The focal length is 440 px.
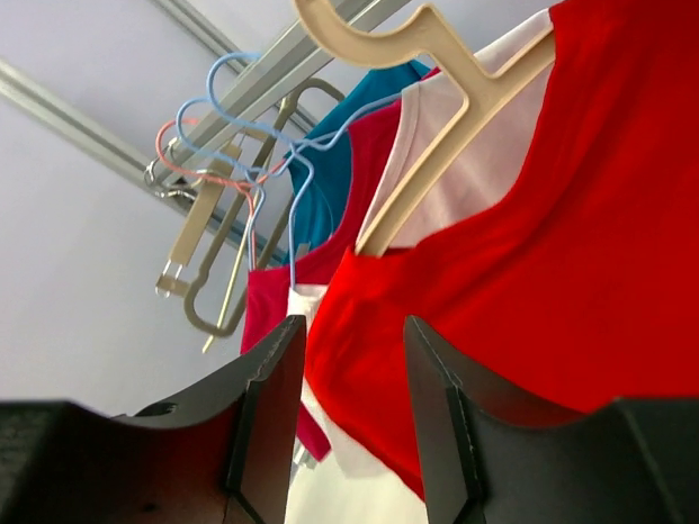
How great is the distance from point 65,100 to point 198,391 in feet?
2.387

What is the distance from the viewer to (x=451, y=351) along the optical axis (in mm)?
110

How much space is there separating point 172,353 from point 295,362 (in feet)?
2.258

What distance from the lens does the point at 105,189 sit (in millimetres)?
685

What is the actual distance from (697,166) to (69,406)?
332mm

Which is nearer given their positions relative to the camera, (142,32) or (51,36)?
(51,36)

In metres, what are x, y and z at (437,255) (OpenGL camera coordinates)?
(0.053, 0.004, -0.268)

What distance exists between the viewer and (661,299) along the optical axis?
0.953ft

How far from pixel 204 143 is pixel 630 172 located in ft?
1.219

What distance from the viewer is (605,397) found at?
0.316 metres

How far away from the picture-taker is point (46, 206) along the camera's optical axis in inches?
25.26

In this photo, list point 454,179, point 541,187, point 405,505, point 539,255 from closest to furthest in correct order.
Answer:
point 541,187 → point 539,255 → point 454,179 → point 405,505

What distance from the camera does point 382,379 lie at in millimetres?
312

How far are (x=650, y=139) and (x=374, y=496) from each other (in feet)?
2.030

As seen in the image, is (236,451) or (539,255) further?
(539,255)

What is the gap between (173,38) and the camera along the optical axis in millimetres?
748

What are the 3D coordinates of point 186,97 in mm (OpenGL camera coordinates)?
(-278, 281, -756)

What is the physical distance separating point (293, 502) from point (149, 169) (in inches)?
24.64

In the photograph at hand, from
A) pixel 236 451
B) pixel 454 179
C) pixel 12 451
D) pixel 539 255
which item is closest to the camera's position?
pixel 12 451

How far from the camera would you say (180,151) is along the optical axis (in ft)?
1.634

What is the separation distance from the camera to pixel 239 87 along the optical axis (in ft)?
1.114

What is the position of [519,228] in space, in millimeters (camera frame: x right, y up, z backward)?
(102, 20, -262)

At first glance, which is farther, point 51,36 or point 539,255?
point 51,36
